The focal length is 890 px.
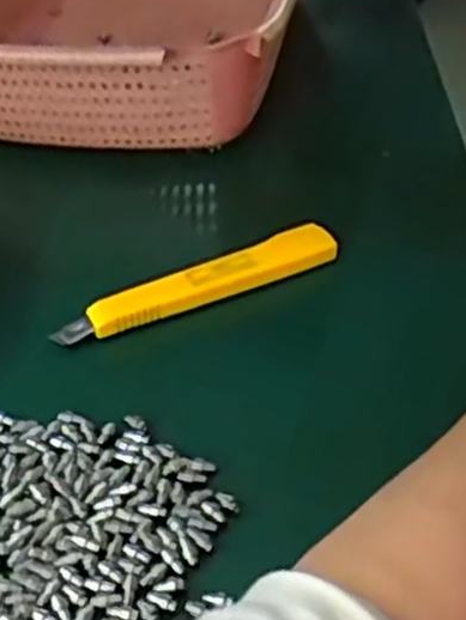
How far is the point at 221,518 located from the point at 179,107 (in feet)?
0.74

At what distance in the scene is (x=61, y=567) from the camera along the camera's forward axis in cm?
28.3

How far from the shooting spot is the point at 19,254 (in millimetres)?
503

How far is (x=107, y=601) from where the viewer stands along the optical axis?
274 millimetres

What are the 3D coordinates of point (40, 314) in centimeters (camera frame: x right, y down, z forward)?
(-11.5, 0.3, 51.5)

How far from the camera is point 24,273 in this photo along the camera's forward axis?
50.6cm

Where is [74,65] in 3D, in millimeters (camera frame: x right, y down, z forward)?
(-77, -119, 425)

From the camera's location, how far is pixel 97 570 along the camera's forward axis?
28.2 centimetres

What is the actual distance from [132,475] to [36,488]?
3.4cm

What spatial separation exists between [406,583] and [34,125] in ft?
1.13

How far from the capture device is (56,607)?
272mm

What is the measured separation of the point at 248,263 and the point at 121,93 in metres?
0.12

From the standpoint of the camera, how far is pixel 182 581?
0.918 ft

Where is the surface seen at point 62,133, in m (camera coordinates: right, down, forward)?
(-0.091, -0.094, 0.466)

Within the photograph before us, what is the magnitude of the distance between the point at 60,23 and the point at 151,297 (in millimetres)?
317

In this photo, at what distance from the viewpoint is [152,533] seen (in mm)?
292

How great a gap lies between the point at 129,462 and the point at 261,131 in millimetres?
251

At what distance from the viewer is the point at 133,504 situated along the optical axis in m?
0.30
